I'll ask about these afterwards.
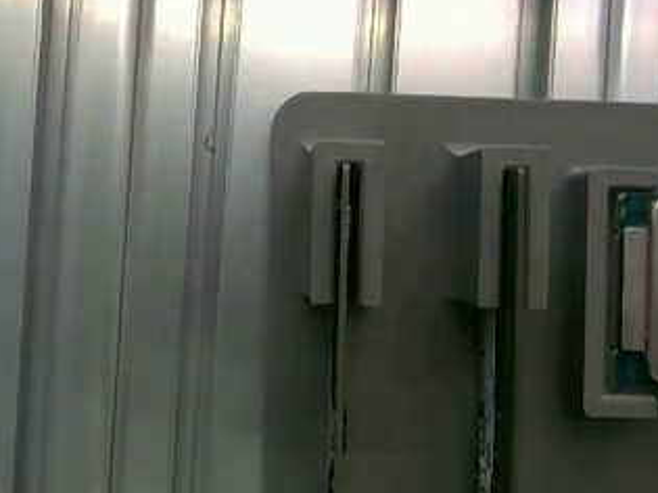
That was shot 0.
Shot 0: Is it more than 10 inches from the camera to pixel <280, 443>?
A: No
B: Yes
A

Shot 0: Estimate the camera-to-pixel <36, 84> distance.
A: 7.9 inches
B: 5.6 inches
A

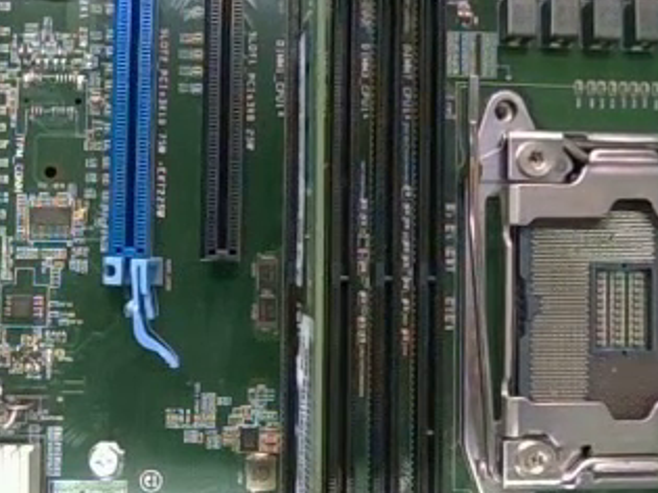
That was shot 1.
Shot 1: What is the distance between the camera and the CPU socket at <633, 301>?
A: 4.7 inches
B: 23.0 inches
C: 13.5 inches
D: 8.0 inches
D

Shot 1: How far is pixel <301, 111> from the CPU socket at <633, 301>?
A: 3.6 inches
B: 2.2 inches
A

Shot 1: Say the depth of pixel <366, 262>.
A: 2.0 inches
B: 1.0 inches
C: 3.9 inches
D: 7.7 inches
D

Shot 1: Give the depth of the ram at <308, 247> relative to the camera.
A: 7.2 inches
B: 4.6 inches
A

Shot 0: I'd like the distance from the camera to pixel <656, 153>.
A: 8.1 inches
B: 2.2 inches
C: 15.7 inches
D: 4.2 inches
A

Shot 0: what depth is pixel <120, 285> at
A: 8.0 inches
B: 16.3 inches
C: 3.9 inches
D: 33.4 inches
A

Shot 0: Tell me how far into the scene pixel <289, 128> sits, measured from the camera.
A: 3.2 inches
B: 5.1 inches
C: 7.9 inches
C

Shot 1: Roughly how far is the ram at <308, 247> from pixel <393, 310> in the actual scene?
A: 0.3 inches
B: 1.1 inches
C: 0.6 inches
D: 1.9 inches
B

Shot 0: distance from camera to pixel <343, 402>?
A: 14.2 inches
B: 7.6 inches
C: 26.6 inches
B

